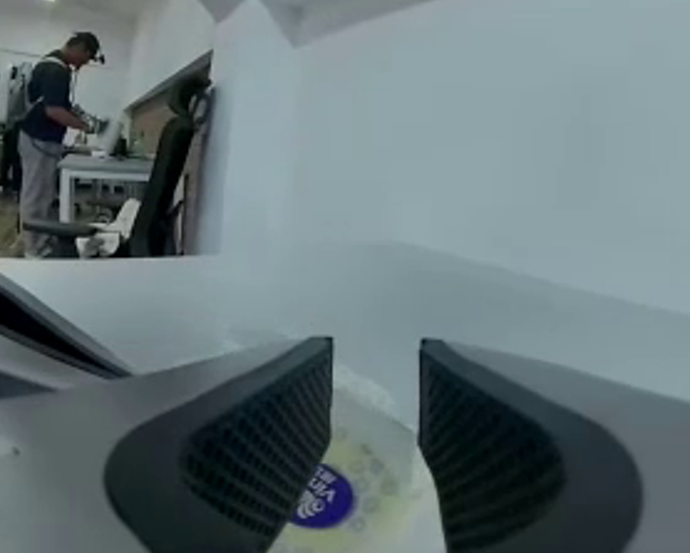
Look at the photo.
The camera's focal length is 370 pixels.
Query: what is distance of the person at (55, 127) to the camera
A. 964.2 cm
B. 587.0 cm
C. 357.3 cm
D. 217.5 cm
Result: D.
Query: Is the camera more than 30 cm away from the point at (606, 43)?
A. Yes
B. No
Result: A.
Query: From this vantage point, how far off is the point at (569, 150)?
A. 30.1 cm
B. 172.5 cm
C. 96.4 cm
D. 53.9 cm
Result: D.
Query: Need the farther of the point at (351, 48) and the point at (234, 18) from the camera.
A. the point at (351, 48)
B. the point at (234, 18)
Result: B.
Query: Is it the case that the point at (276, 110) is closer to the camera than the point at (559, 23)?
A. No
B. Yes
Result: A.
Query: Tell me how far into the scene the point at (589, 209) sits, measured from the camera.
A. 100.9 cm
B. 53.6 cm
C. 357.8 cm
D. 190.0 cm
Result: B.
